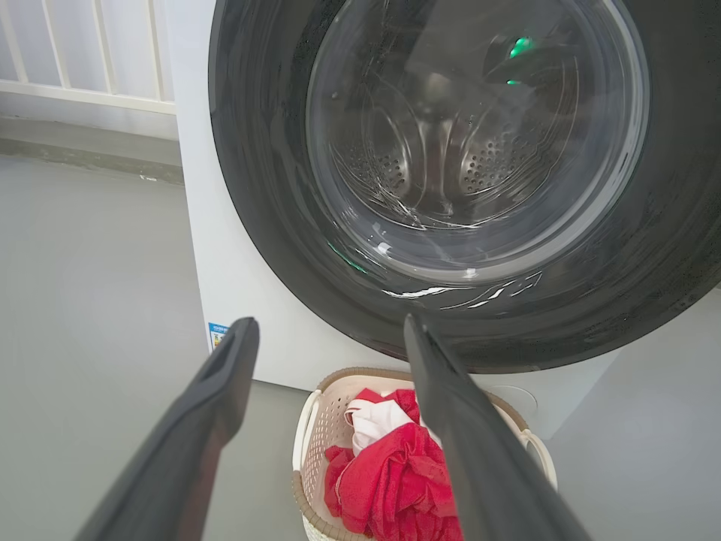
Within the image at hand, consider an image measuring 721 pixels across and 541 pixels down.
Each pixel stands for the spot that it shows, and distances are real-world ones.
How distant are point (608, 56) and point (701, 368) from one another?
99.2cm

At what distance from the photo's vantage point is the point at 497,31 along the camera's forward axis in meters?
0.345

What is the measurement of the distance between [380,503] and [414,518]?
0.050 metres

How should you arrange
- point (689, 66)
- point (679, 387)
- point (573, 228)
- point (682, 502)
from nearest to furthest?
point (689, 66) → point (573, 228) → point (682, 502) → point (679, 387)

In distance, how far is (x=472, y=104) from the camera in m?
0.395

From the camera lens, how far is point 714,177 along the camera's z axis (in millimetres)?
329

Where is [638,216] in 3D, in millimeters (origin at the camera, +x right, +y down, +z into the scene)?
(283, -56, 381)

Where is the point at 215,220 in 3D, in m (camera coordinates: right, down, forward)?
(-0.190, -0.065, 0.470)

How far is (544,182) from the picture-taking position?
419 mm

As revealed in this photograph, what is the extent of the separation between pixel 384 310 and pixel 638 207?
0.297 m

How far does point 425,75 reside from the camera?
15.04 inches

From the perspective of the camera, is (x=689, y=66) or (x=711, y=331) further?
(x=711, y=331)

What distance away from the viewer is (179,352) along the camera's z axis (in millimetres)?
643

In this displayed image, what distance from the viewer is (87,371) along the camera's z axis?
1.881 ft

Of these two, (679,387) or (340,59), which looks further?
(679,387)

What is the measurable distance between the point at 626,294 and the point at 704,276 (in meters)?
0.067

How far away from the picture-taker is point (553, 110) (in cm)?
37.9

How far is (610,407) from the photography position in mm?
757

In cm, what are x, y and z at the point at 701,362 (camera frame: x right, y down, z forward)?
(89.1, 24.1, 95.1)

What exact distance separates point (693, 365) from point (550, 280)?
2.744ft

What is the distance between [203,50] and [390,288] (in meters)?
0.333

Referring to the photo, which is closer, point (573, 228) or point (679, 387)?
point (573, 228)

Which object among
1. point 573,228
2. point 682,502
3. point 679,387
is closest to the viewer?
point 573,228
